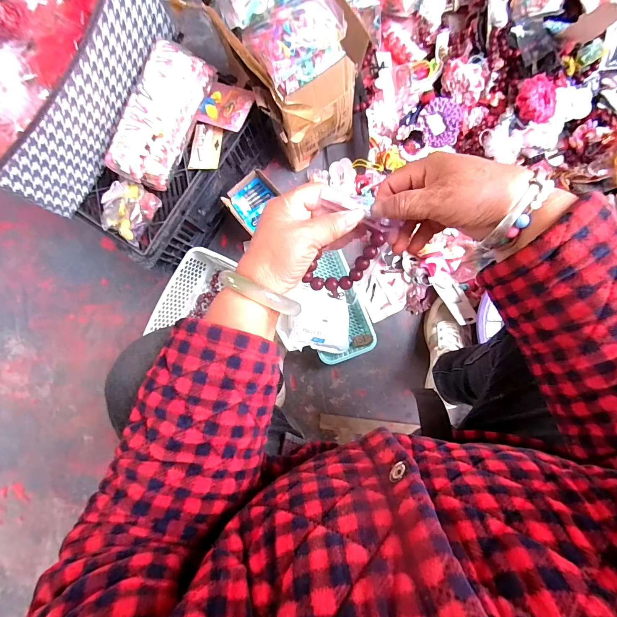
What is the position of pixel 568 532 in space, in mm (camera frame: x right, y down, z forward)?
(134, 115, 167)

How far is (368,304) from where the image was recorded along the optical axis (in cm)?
71.4

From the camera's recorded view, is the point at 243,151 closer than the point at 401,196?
No

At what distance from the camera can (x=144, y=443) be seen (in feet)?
0.772

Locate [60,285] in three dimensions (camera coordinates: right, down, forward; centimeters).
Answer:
(-62.6, -5.9, 82.1)

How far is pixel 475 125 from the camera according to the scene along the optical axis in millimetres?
736

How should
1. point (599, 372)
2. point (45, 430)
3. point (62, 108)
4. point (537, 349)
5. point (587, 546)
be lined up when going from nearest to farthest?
point (587, 546), point (599, 372), point (537, 349), point (62, 108), point (45, 430)

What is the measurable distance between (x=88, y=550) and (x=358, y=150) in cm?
77.9

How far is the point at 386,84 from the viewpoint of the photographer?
0.740 meters

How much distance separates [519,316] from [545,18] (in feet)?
2.736

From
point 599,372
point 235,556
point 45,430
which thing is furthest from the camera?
point 45,430

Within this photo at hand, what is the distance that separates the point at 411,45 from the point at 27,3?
28.70 inches

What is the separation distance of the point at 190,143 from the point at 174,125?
0.216ft

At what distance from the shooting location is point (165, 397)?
24.2cm

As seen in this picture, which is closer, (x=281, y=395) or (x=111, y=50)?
(x=111, y=50)

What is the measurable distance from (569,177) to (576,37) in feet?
0.870

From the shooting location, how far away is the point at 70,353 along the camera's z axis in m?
0.811

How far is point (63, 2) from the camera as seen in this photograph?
0.464m

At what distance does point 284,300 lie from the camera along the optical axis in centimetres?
26.1

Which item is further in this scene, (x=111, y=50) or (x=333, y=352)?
(x=333, y=352)

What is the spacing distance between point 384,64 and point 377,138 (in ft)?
0.619

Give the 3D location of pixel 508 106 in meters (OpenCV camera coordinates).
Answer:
(0.441, -0.445, 0.717)

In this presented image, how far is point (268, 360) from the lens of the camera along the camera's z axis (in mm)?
263
